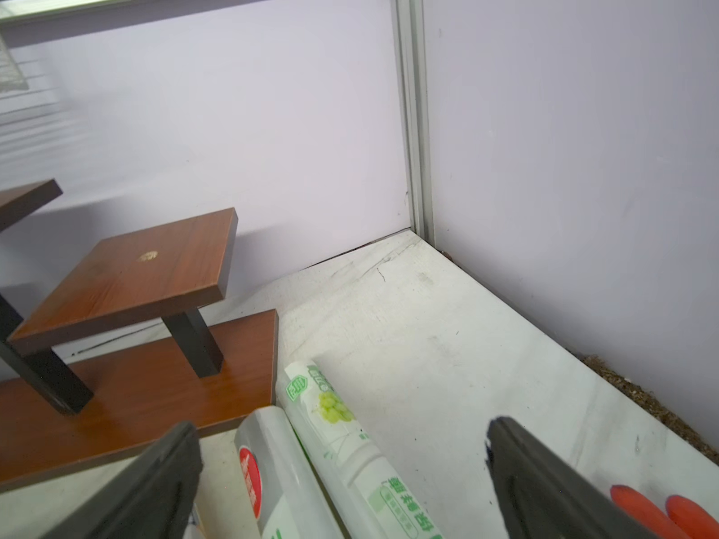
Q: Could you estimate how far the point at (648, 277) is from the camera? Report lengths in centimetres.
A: 26 cm
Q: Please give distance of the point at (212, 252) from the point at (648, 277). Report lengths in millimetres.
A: 368 mm
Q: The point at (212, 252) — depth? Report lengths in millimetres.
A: 263 mm
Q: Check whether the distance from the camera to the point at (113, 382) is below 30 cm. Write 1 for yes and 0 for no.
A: 0
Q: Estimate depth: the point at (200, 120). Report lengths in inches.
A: 15 in
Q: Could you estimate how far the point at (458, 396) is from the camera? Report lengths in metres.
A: 0.30 m
